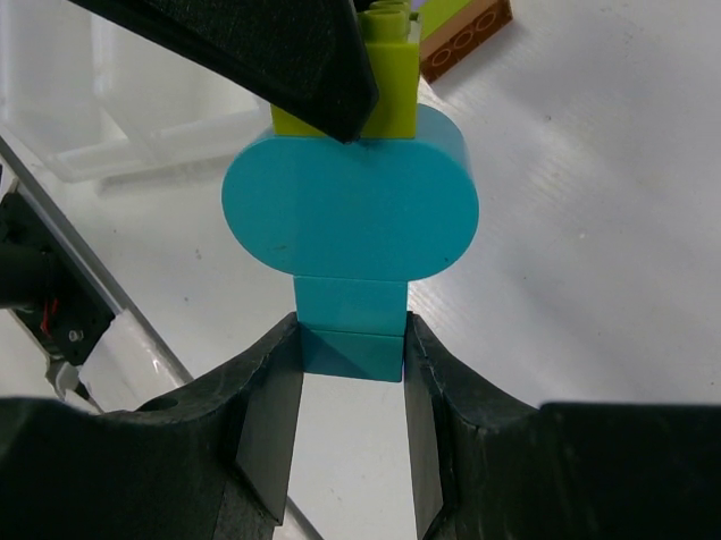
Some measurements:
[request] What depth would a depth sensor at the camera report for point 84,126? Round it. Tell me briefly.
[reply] Point 84,126 sits about 40 cm away.
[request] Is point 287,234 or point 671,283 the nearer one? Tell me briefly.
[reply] Pretty sure it's point 287,234.
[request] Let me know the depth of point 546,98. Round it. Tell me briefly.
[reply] Close to 26 cm.
